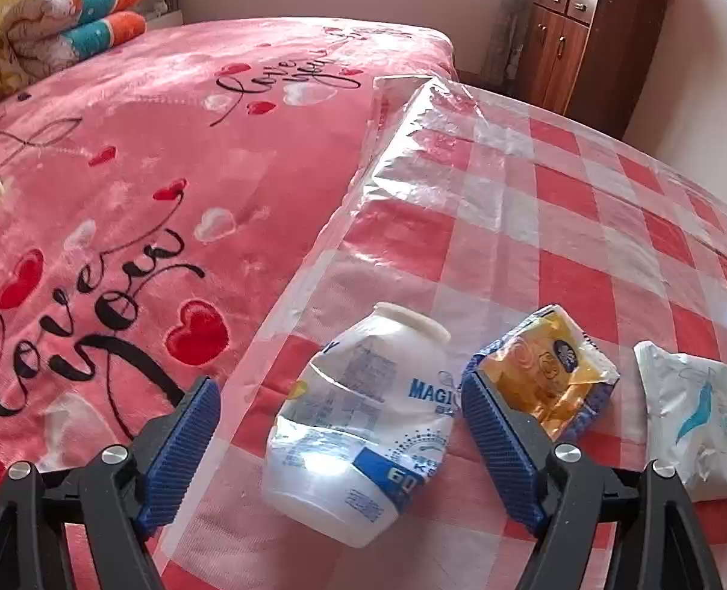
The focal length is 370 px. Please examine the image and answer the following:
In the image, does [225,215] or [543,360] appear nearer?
[543,360]

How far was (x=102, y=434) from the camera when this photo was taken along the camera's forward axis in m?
0.199

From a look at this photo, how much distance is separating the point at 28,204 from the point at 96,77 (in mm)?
677

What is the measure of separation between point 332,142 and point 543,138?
261mm

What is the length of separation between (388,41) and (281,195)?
33.49 inches

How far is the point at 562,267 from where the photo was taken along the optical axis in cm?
20.4

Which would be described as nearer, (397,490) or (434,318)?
(397,490)

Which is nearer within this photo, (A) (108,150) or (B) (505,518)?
(B) (505,518)

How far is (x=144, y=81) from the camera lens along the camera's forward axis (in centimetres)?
65.4

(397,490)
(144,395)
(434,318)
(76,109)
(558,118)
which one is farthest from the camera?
(76,109)

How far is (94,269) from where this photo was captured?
303 mm

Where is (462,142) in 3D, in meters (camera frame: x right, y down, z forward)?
(0.084, -0.126, 0.282)

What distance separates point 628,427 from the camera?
0.465 ft

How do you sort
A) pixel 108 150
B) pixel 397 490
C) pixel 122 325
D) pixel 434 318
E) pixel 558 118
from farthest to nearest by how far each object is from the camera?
pixel 108 150 > pixel 558 118 > pixel 122 325 > pixel 434 318 > pixel 397 490

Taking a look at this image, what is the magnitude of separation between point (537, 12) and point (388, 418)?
7.248 feet

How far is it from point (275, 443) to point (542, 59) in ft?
6.484

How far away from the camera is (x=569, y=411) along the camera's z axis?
5.39 inches

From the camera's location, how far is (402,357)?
13.6cm

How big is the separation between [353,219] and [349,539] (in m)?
0.166

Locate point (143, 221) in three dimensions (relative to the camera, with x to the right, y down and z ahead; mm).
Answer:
(-242, -80, 350)

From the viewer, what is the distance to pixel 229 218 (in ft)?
1.154

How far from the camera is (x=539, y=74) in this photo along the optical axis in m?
1.440

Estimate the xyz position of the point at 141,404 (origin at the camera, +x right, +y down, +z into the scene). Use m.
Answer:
(-0.158, 0.080, 0.222)
